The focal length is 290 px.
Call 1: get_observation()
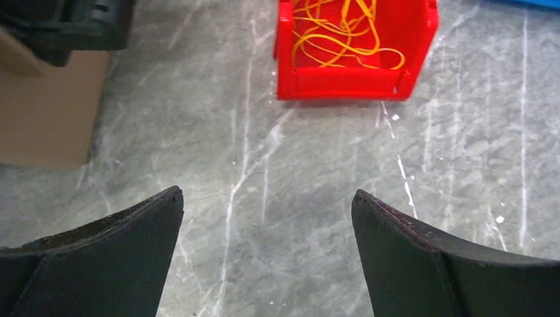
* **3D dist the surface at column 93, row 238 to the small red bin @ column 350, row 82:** 21 centimetres.
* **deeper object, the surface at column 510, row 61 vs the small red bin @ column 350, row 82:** The surface at column 510, row 61.
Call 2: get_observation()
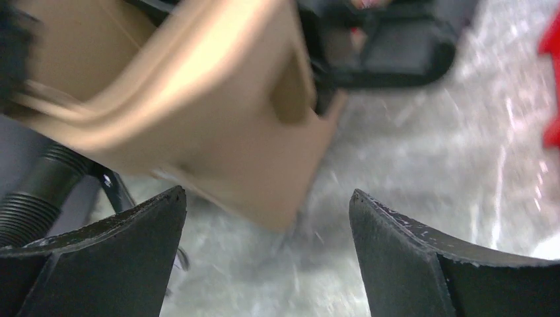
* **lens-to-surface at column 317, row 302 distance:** 20 centimetres.
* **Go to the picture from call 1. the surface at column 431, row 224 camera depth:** 27 centimetres.
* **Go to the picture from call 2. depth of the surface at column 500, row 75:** 24 centimetres.
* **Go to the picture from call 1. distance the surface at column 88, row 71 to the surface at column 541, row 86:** 44 centimetres.
